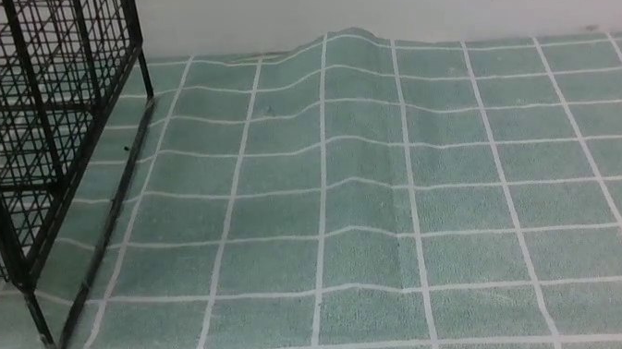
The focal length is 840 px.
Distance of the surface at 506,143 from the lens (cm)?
47.2 centimeters
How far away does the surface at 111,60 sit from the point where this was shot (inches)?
19.5 inches
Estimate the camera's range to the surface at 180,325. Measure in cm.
36.1 centimeters
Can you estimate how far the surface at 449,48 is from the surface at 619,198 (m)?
0.200 meters
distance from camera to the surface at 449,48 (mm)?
582 millimeters
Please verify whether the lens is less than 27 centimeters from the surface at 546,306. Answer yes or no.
No
